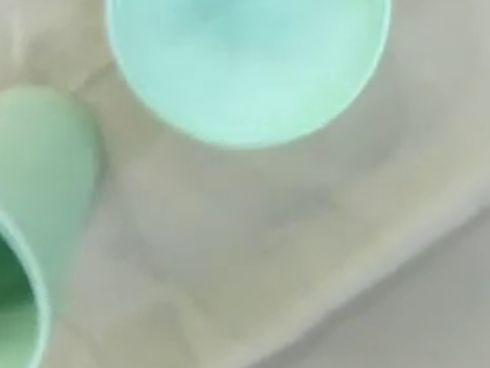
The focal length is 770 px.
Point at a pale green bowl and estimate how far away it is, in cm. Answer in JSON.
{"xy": [248, 5], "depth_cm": 31.8}
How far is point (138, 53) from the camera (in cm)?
30.6
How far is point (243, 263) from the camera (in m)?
0.380
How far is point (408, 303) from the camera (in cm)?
41.3
